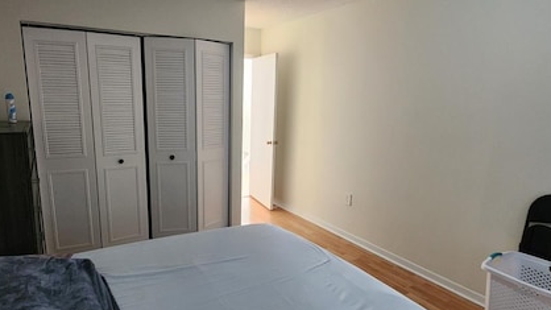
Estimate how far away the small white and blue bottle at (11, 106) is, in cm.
241.0
